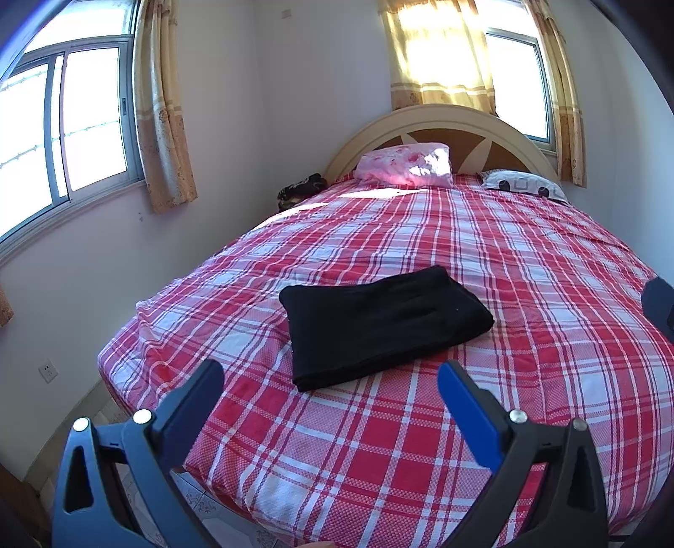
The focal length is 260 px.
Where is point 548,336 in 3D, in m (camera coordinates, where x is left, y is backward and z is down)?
(-0.305, -0.258, 0.068)

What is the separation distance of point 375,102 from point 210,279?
1747mm

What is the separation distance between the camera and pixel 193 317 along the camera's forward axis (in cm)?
40.2

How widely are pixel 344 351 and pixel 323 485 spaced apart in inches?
5.74

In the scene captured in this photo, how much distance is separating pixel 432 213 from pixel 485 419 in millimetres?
837

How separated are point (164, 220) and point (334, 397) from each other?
54.63 inches

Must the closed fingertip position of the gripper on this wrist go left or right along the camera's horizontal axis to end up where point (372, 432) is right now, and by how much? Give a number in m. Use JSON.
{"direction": "right", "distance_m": 0.041}

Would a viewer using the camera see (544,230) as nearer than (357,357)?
No

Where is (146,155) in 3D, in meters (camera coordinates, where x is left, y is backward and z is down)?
(0.909, -0.919, -0.657)

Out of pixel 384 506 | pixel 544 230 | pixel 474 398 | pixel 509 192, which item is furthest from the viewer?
pixel 509 192

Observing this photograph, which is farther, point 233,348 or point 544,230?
point 544,230

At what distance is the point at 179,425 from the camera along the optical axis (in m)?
0.068

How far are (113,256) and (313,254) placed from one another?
1.088 meters

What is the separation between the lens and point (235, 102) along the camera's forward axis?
140.8cm

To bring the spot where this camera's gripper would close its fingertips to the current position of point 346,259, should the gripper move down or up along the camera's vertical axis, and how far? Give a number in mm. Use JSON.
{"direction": "up", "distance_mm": 94}

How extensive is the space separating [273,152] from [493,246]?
1945 mm

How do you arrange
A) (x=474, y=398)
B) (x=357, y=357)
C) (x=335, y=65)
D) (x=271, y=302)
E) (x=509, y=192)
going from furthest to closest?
1. (x=335, y=65)
2. (x=509, y=192)
3. (x=271, y=302)
4. (x=357, y=357)
5. (x=474, y=398)

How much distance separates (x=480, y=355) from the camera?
0.895 feet

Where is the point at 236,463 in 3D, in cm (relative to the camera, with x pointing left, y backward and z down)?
(9.0, -19.7, 17.1)

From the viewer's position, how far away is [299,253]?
59.1cm

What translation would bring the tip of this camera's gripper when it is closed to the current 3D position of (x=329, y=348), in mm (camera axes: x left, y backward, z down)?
(0, -153, 33)

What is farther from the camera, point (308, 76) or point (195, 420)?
point (308, 76)

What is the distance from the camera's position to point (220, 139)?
4.592 ft

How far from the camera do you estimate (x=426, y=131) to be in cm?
140.1

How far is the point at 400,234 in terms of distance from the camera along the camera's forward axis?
61.5 cm

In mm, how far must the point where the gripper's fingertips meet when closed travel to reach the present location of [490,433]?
88

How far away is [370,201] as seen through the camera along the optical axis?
99.7 cm
